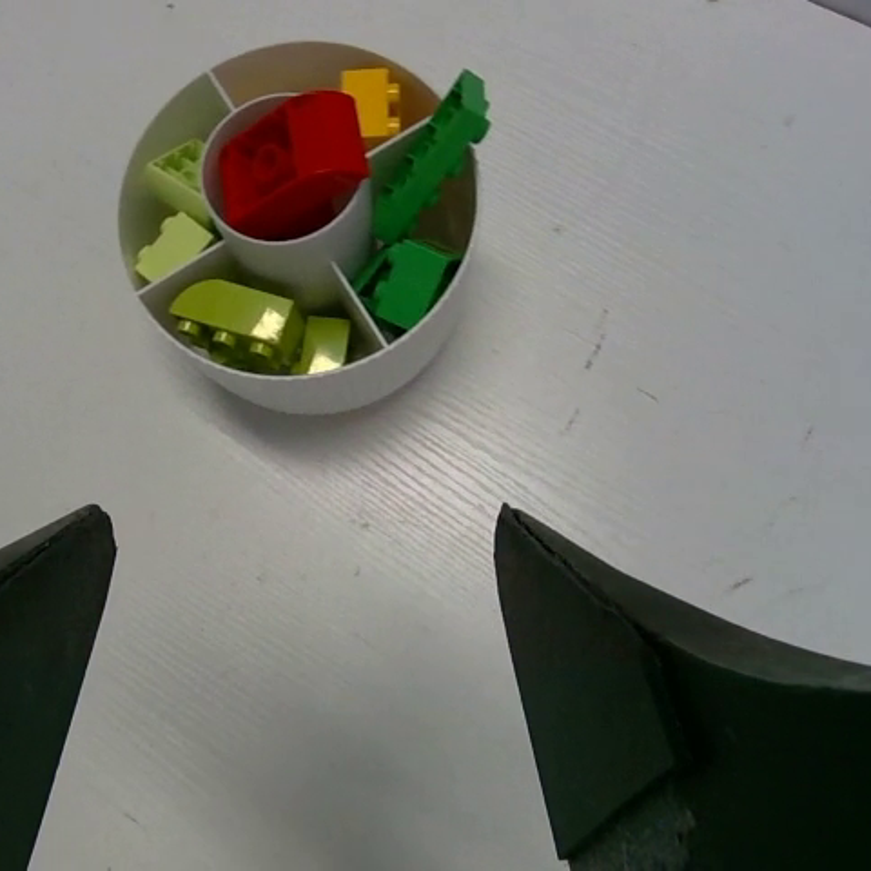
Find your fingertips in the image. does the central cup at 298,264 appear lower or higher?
higher
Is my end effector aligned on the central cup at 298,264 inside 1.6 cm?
no
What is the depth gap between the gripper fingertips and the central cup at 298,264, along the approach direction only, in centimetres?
13.9
